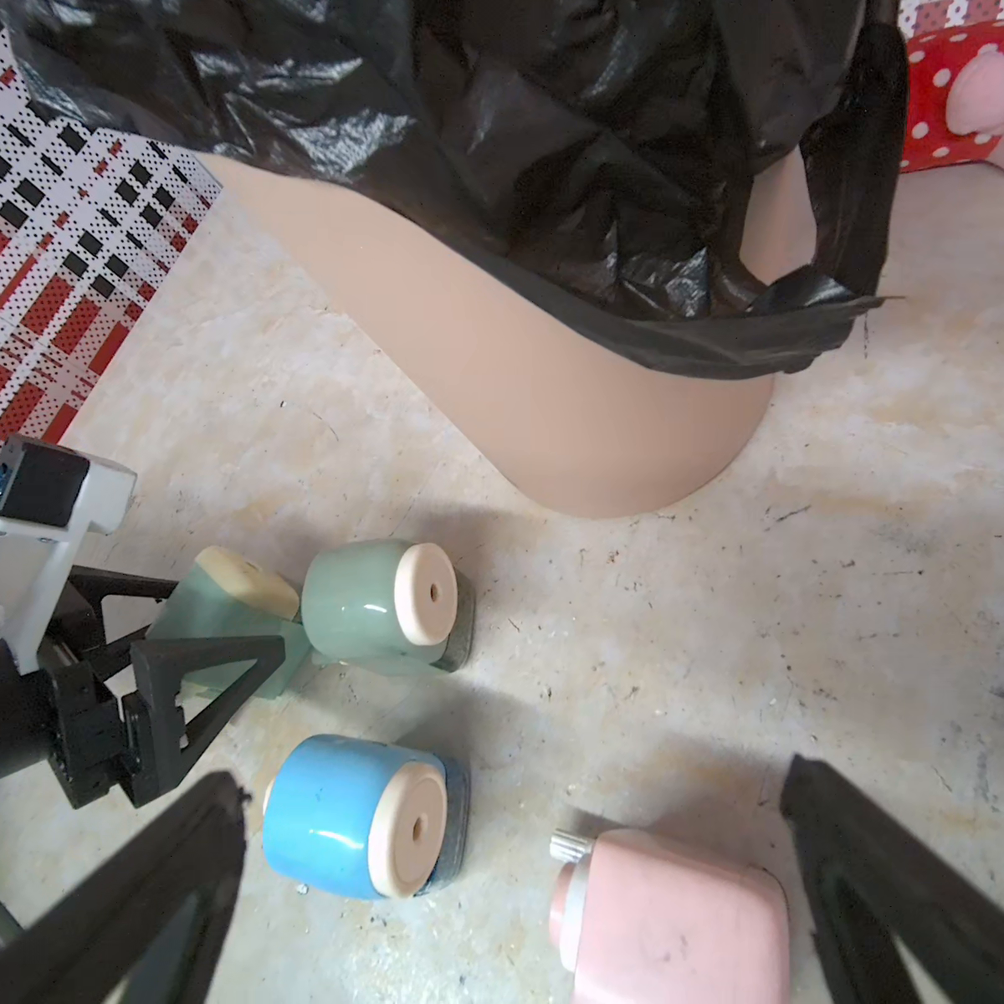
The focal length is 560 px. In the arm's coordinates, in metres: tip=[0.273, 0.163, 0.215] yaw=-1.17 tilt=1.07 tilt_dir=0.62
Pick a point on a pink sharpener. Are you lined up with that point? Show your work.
Pink sharpener: at (668, 925)
Where the gripper would land if lowered straight down: (648, 846)
Gap right in the picture ≈ 0.004 m
Gap up in the picture ≈ -0.021 m
Picture right, in the arm's axes = (cos(yaw), sin(yaw)) = (cos(-1.17), sin(-1.17)) = (0.390, -0.921)
Picture up, in the arm's axes = (-sin(yaw), cos(yaw)) = (0.921, 0.390)
Move = gap right × picture right + gap up × picture up = 0.004 × (0.390, -0.921) + (-0.021) × (0.921, 0.390) = (-0.018, -0.012) m
Goal = tip + move = (0.273, 0.163) + (-0.018, -0.012) = (0.255, 0.151) m
Distance to move = √((-0.018)² + (-0.012)²) = 0.022 m
Lined up (within 0.02 m)? 0.022 ≥ 0.02, so no
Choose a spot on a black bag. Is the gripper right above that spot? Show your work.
Black bag: at (567, 134)
Where the gripper would land if lowered straight down: (648, 846)
Gap right in the picture ≈ 0.026 m (as if seen from straight overhead; perspective puts the point's pixel left of the landing spot)
Gap up in the picture ≈ 0.125 m
Picture right, in the arm's axes = (cos(yaw), sin(yaw)) = (cos(-1.17), sin(-1.17)) = (0.390, -0.921)
Picture up, in the arm's axes = (-sin(yaw), cos(yaw)) = (0.921, 0.390)
Move = gap right × picture right + gap up × picture up = 0.026 × (0.390, -0.921) + 0.125 × (0.921, 0.390) = (0.125, 0.025) m
Goal = tip + move = (0.273, 0.163) + (0.125, 0.025) = (0.398, 0.188) m
Distance to move = √(0.125² + 0.025²) = 0.127 m
Lined up (within 0.02 m)? 0.127 ≥ 0.02, so no
